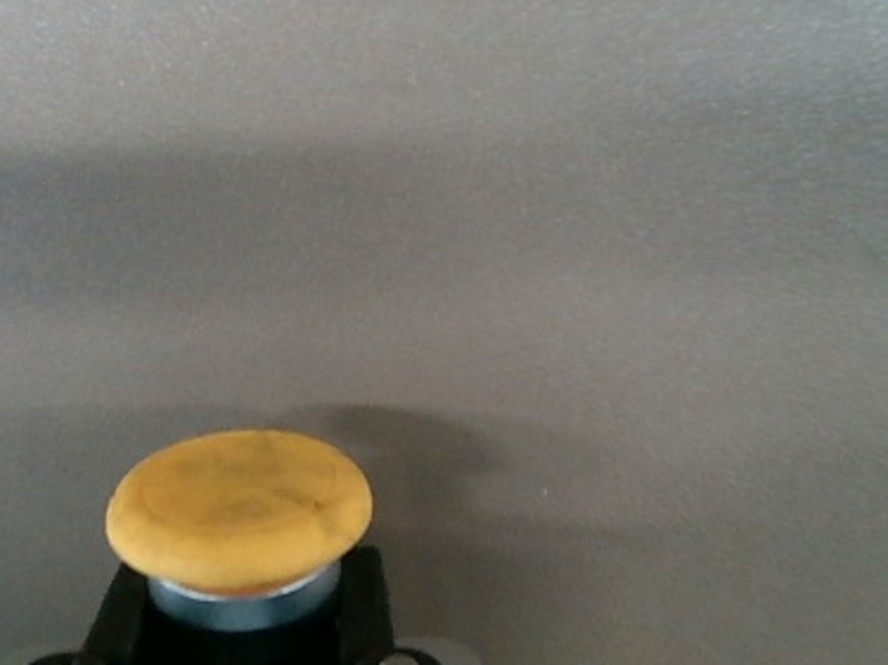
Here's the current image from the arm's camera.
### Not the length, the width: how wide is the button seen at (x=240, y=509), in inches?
1.6 in.

